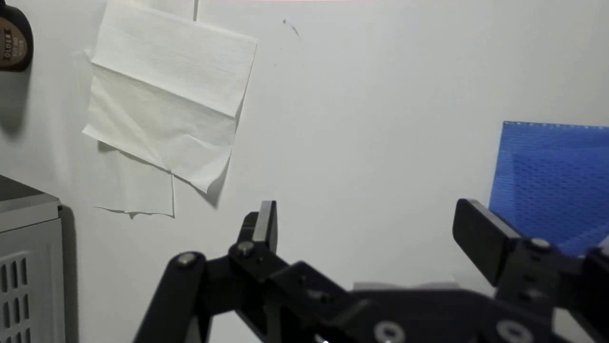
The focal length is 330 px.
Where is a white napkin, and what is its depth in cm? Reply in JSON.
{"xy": [172, 63], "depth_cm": 33.3}
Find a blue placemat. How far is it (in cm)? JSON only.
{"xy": [550, 184], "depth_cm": 21.1}
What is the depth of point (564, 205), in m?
0.209
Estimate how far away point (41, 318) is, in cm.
43.5
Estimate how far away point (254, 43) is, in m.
0.294
